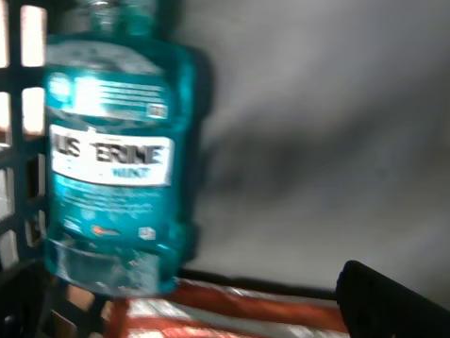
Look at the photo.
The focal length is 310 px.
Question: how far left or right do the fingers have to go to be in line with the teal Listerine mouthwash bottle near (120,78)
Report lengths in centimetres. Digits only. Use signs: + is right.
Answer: -2.7

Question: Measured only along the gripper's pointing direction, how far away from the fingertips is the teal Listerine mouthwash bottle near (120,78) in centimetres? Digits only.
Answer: 5.8

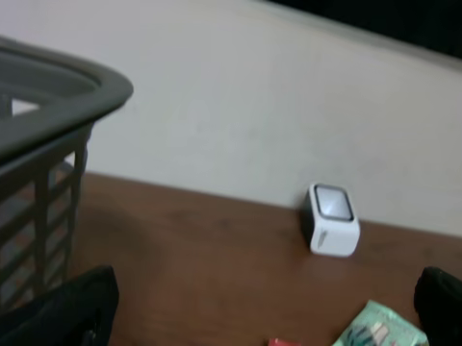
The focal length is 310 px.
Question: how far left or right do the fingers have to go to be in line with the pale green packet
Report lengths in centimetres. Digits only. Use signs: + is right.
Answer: 14.7

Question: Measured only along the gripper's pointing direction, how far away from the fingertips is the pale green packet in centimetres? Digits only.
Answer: 19.8

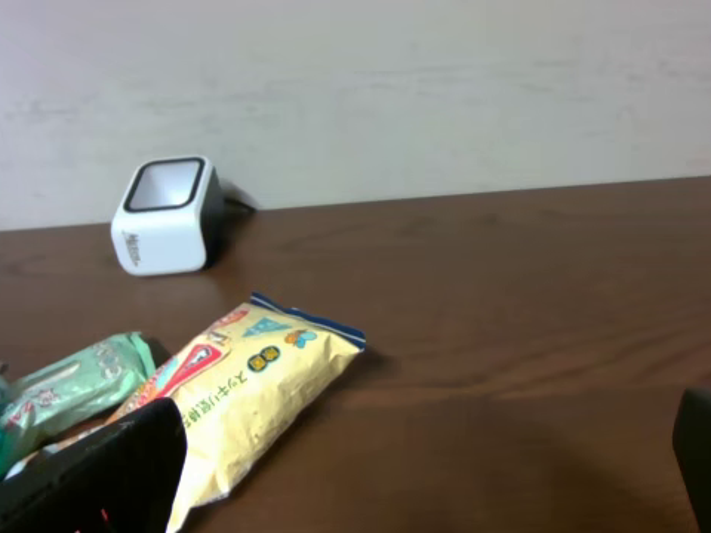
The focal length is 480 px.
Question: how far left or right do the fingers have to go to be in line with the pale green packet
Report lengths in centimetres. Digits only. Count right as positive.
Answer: -21.7

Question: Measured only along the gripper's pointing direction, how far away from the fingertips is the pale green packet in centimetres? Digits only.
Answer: 17.6

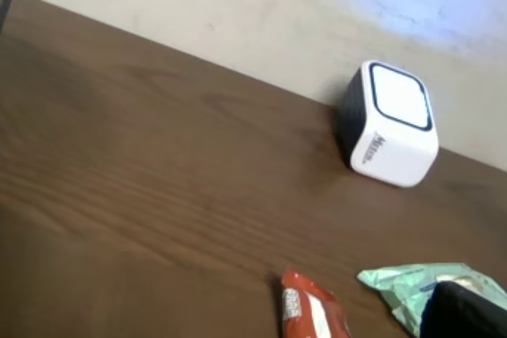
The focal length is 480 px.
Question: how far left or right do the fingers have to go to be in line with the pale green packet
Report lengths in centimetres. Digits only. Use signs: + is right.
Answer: 16.2

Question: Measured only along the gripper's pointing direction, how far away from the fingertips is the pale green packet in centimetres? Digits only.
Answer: 20.5

